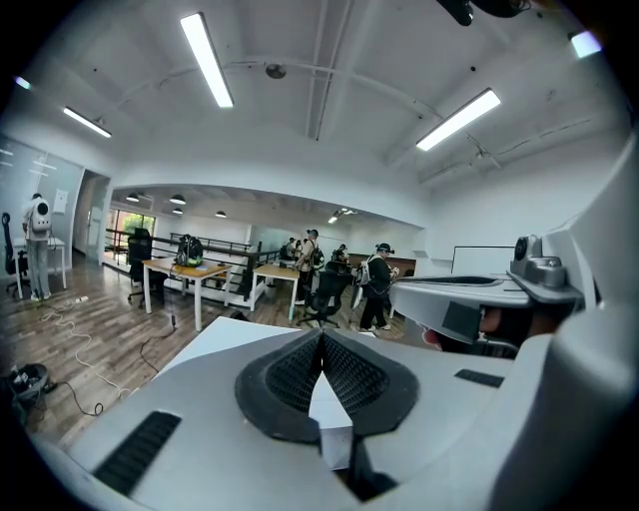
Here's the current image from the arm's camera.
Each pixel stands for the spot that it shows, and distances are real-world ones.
need distance the spot at (x=233, y=180) to the spot at (x=289, y=192) approximately 1.07 m
Find the depth of the spot at (x=233, y=180). approximately 2.36 m
Depth to the spot at (x=425, y=157), please. approximately 2.30 m
So how far is the spot at (x=419, y=179) from the spot at (x=224, y=131)? approximately 4.33 m
How far back from the lens is the spot at (x=289, y=192)? approximately 2.55 m
Give the depth of the spot at (x=224, y=131) relative to the camera. approximately 2.19 m
